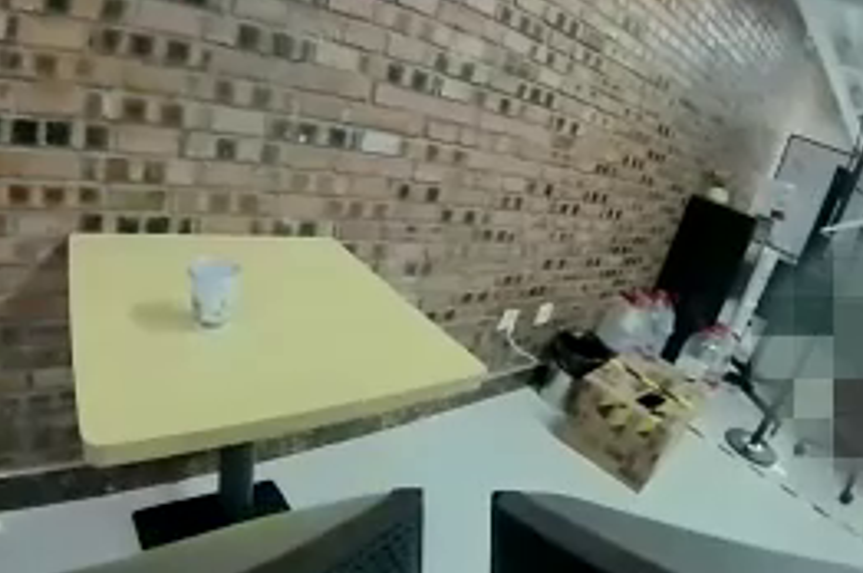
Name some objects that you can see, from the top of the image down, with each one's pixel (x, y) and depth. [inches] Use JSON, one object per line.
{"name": "black cabinet", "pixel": [703, 268], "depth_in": 102.3}
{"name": "white paper cup", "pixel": [215, 284], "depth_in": 26.8}
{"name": "clear plastic bottle", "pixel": [703, 357], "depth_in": 93.3}
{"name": "cardboard box", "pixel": [634, 409], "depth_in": 68.0}

